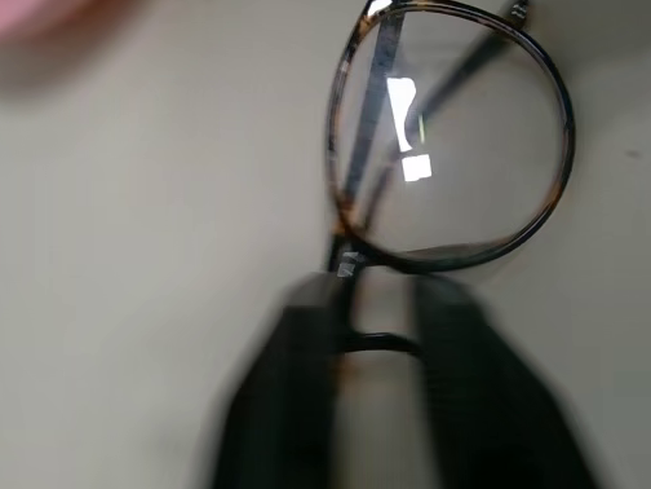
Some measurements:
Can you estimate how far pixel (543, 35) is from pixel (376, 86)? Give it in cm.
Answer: My estimate is 3.6 cm.
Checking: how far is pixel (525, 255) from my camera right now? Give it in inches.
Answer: 3.9 in, roughly.
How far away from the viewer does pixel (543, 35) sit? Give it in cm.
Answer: I'd estimate 10.1 cm.
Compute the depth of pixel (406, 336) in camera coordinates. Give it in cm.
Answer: It's 10.6 cm away.
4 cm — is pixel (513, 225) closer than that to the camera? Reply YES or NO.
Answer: NO.
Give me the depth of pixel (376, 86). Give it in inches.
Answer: About 4.6 in.
